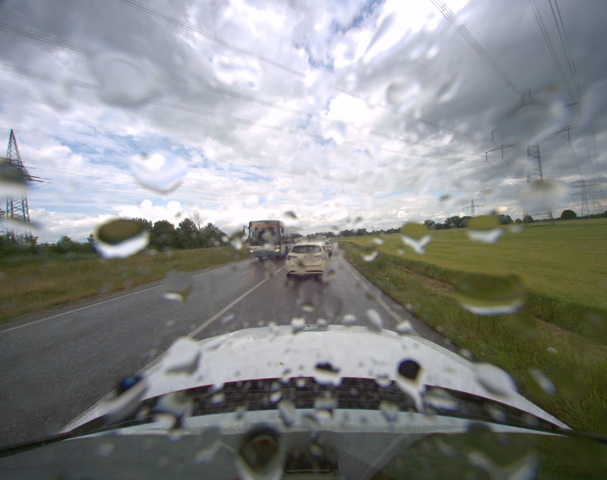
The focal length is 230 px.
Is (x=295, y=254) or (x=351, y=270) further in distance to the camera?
(x=351, y=270)

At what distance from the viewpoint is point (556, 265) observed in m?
11.3

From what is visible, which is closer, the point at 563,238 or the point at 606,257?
the point at 606,257

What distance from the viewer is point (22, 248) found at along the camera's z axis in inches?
1484

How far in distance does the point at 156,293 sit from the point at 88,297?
6.29 ft

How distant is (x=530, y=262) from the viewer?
12804 millimetres

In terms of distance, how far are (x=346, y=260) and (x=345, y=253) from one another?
7.48m

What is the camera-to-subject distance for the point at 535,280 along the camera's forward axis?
8.24 meters

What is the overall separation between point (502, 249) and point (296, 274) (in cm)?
2316

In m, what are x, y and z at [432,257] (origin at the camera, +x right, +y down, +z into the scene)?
(9.66, 1.44, 17.56)

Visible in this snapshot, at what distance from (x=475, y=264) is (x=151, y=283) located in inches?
638

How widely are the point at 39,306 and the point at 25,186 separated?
6269cm

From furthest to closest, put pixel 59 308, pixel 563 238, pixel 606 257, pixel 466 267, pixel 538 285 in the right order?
1. pixel 563 238
2. pixel 606 257
3. pixel 466 267
4. pixel 538 285
5. pixel 59 308

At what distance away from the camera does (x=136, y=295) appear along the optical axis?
680 cm

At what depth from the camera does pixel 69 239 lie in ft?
157

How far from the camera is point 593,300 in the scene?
557 cm

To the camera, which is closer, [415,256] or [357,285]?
[357,285]

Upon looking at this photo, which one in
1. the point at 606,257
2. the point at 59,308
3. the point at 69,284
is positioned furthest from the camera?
the point at 606,257

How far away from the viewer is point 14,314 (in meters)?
5.05

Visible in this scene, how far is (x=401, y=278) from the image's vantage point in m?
8.72

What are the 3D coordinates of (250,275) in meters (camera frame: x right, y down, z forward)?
(-2.57, 1.63, 10.14)

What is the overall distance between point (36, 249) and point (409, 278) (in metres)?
59.5

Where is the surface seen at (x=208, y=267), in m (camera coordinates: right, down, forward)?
(-6.28, 1.79, 14.33)
